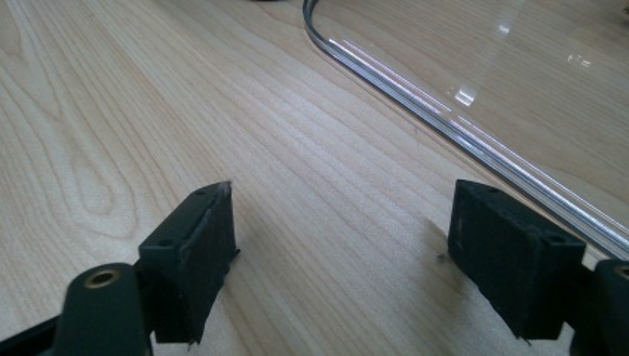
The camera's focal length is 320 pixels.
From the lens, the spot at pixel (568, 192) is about 11.3cm away.
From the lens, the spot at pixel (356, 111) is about 13.3cm away.
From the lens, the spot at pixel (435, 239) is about 10.5cm away.
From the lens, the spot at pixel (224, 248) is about 8.1cm away.
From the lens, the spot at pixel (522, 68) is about 14.4cm away.
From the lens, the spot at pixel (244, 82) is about 14.1cm away.
